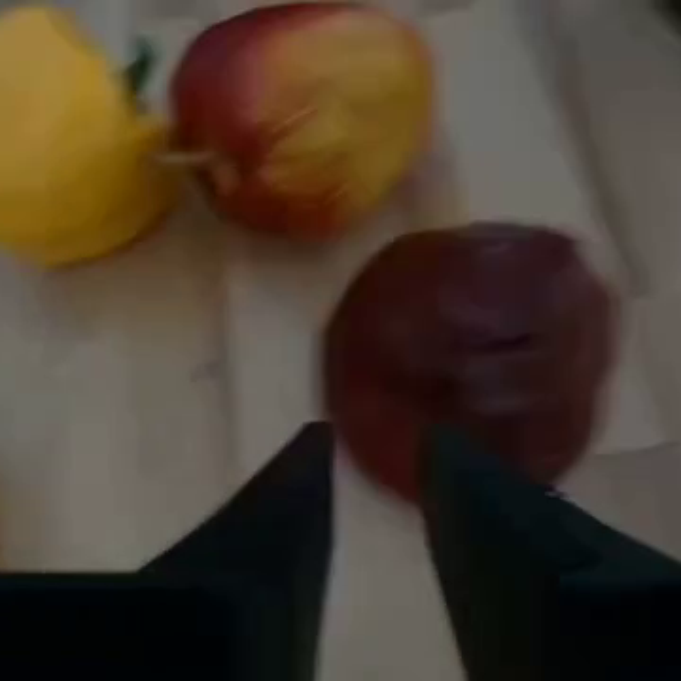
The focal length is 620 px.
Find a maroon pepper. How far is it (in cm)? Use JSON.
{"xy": [471, 360], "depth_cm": 12.8}
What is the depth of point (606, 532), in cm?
6.8
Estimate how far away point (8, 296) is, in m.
0.236
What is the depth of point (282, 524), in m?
0.069
